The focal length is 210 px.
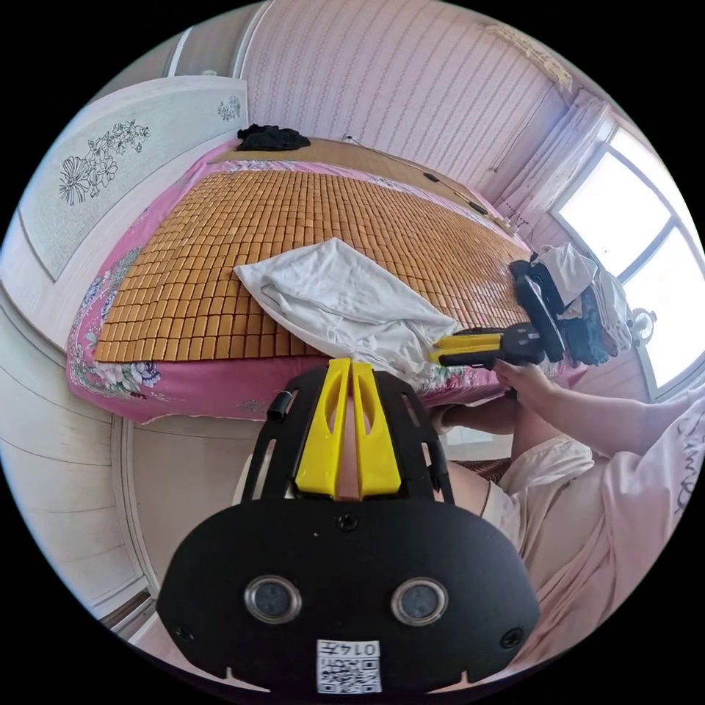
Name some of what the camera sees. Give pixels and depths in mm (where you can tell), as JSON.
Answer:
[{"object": "pink floral sheet", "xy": [109, 367]}, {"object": "bamboo mat", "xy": [220, 220], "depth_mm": 404}, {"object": "white short sleeve shirt", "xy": [330, 301]}, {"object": "black garment", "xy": [268, 136]}]

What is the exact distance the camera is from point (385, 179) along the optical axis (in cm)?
82.0

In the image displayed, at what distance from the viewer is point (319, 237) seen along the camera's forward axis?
46.1cm

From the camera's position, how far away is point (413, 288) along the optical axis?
1.536 feet

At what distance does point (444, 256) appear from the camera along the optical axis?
1.946 feet

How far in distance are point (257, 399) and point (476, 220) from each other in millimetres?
1433

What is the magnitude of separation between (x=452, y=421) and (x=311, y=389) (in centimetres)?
93.3

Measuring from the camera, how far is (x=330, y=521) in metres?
0.046

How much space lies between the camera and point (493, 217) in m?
1.179

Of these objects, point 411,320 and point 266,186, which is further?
point 266,186

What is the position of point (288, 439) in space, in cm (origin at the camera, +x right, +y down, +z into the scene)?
(-2.6, 3.0, 7.3)

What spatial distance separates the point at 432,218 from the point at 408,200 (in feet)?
0.462

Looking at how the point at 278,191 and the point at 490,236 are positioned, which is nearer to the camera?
the point at 278,191

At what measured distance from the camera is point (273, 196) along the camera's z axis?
0.503 metres

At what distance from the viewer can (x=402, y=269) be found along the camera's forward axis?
48.8cm

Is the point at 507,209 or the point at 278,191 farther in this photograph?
the point at 507,209

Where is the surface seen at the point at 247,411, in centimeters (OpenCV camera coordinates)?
(-21.7, 10.3, 37.3)

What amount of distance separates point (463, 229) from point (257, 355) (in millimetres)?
1023
